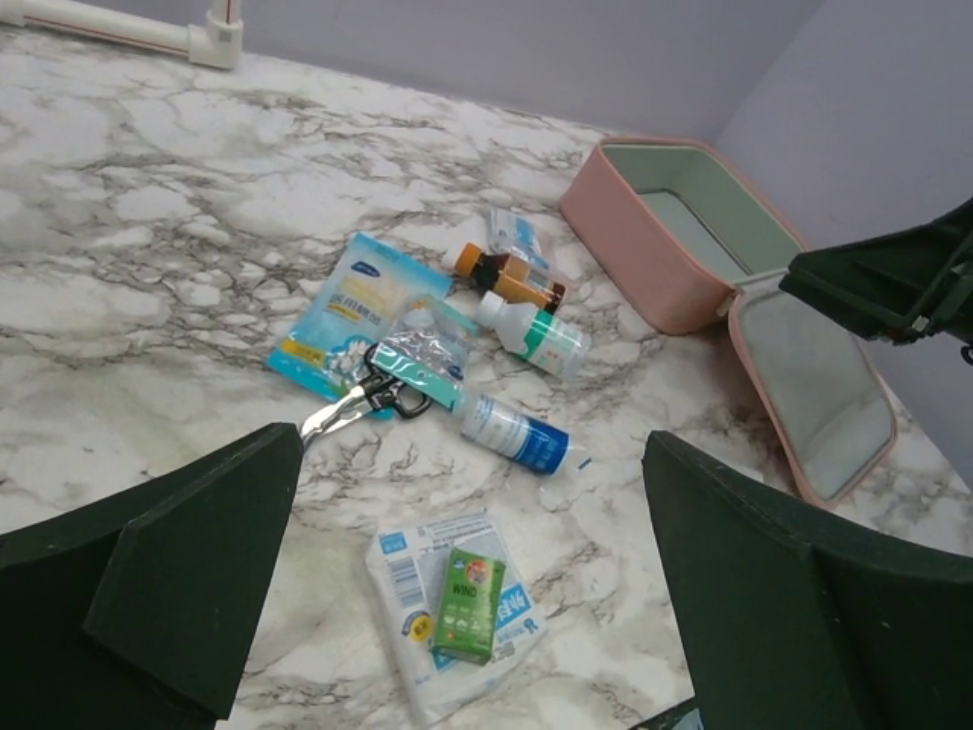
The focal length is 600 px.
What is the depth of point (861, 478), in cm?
59.0
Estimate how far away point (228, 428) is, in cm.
38.1
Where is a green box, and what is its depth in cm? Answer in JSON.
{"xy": [475, 577], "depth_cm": 35.6}
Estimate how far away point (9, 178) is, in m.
0.424
